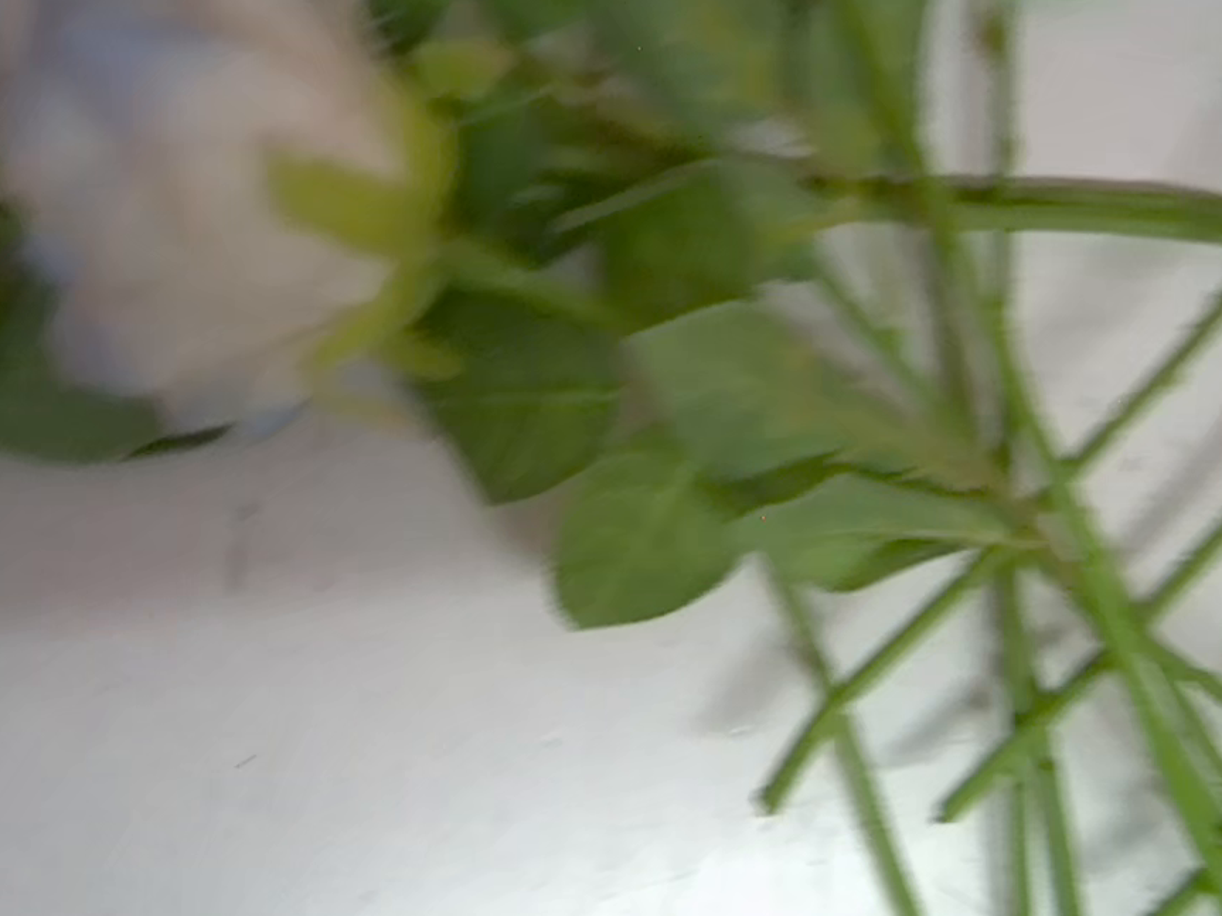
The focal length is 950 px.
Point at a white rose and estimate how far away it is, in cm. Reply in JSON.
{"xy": [225, 166], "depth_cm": 13.1}
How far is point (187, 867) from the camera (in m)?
0.190
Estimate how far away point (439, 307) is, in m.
0.179
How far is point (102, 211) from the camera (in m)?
0.128
